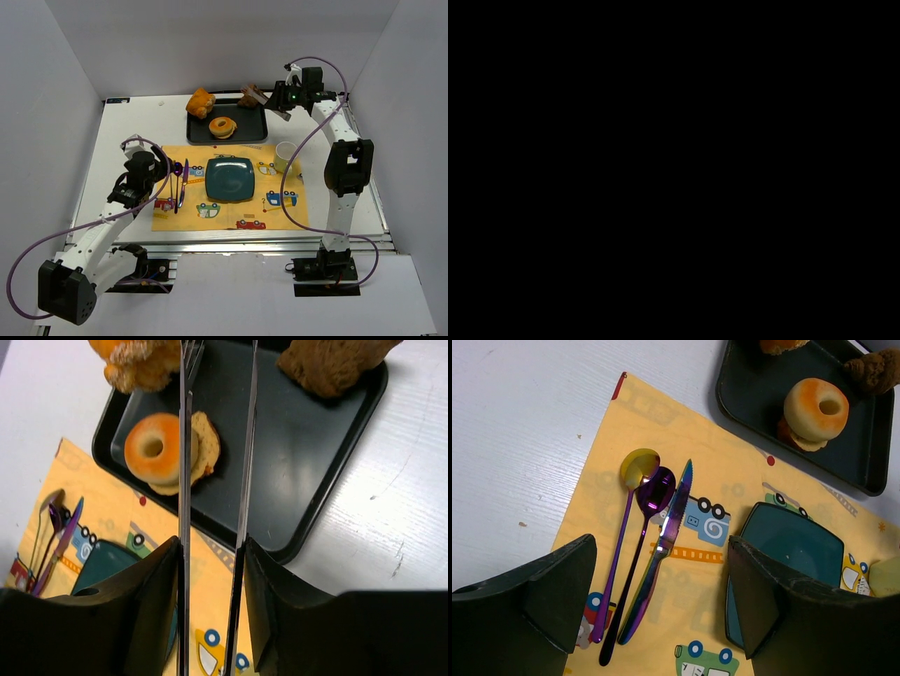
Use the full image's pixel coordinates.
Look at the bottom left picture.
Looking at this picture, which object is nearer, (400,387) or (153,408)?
(400,387)

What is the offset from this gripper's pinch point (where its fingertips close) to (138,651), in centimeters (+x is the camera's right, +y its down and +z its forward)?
(-1.7, 2.2, -7.5)

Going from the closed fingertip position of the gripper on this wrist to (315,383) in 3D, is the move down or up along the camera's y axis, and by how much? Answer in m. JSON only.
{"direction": "up", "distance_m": 0.137}

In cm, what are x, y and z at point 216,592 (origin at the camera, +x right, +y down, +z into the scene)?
(-0.9, 9.6, 32.7)

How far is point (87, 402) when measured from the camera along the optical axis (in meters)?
0.461

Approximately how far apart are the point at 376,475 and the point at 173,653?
0.310m

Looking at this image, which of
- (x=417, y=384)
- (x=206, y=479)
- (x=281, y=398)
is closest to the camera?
(x=417, y=384)

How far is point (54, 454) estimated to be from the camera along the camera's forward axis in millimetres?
488

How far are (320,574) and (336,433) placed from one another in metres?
0.147

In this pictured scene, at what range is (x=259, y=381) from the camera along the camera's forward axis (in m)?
0.325

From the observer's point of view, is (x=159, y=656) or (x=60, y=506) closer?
(x=159, y=656)

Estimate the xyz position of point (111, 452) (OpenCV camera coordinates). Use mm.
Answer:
(-176, -93, 423)

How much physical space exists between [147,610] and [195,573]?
26.4 centimetres

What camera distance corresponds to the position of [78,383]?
47.5 cm

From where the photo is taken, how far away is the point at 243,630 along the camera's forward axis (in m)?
0.308

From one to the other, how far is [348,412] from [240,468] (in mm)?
129

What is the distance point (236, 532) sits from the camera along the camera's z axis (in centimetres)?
32.2

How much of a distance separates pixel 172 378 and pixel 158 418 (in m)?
0.105

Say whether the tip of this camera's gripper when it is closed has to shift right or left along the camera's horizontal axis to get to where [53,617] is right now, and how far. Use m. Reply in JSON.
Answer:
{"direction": "left", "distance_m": 0.021}

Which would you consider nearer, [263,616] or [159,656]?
[263,616]

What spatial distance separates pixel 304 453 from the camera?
296 millimetres

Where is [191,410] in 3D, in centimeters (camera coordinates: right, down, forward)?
(-4.2, -13.1, 35.1)

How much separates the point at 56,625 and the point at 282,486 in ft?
0.917

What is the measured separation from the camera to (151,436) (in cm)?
31.3

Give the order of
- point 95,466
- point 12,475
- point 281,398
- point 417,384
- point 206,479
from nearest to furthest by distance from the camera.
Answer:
point 417,384 → point 281,398 → point 206,479 → point 95,466 → point 12,475

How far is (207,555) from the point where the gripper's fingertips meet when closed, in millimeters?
191

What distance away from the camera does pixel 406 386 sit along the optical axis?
0.259 metres
